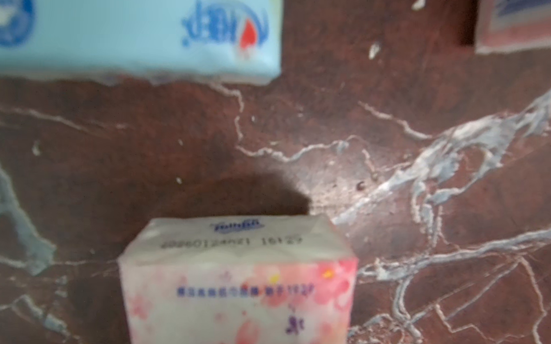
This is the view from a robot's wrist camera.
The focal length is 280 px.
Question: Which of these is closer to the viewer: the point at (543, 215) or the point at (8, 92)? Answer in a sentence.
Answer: Of the two, the point at (543, 215) and the point at (8, 92), the one nearest the camera is the point at (8, 92).

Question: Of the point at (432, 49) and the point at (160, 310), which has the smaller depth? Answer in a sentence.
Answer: Of the point at (432, 49) and the point at (160, 310), the camera is closer to the point at (160, 310).

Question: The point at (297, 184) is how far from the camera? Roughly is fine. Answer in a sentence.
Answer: Along the camera's viewing axis, the point at (297, 184) is 8 cm out.

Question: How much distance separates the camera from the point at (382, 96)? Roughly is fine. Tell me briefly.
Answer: The point at (382, 96) sits 8 cm from the camera.

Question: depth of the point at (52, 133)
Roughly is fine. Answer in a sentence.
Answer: Judging by eye, the point at (52, 133) is 6 cm from the camera.

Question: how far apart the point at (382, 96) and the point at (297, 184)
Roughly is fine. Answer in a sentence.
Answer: The straight-line distance between the point at (382, 96) and the point at (297, 184) is 3 cm.

